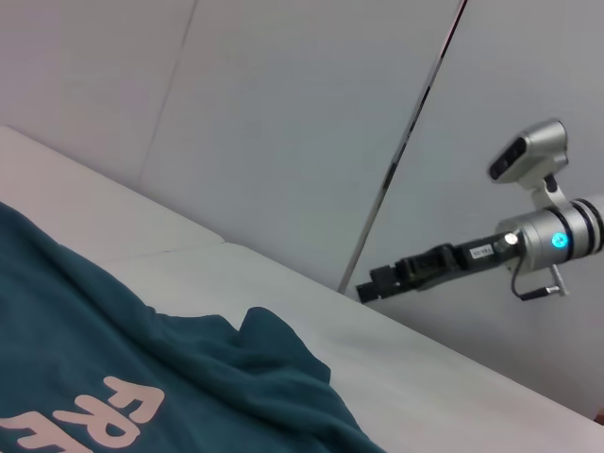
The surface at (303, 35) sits 836 mm from the camera.
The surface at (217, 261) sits 759 mm from the camera.
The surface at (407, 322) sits 812 mm from the camera.
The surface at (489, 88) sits 757 mm from the camera.
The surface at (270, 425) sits 427 mm from the camera.
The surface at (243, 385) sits 452 mm from the camera.
